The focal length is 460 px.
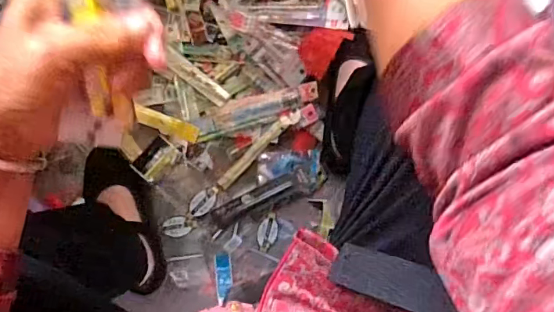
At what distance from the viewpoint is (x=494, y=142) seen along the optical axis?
0.704 ft

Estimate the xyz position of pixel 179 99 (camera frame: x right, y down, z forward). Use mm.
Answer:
(-151, -88, 704)

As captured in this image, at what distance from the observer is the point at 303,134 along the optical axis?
701 millimetres

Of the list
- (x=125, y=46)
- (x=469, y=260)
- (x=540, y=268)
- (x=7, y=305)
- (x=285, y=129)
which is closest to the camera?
(x=540, y=268)

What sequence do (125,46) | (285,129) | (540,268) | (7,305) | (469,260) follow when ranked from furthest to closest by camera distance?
(285,129)
(7,305)
(125,46)
(469,260)
(540,268)

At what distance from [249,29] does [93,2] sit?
1.548ft

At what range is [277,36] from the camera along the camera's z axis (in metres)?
0.69

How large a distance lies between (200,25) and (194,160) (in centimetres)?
20.9

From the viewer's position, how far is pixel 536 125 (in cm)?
20.3

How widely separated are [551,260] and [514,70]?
0.281 ft

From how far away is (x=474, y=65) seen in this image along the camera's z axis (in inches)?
8.26

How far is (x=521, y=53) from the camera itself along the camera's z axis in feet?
0.67

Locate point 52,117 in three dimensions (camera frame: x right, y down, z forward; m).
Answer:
(-0.126, -0.022, 0.255)

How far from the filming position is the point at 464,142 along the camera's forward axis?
0.737ft

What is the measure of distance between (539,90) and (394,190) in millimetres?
123

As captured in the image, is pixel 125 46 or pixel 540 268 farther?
pixel 125 46

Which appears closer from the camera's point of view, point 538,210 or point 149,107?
point 538,210

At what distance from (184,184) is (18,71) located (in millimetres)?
490

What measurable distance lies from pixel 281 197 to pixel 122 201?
0.23 meters

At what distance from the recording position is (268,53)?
696 mm

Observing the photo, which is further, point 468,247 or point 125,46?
point 125,46

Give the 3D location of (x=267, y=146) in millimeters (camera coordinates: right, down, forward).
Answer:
(-15, -14, 705)

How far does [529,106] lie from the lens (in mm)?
206
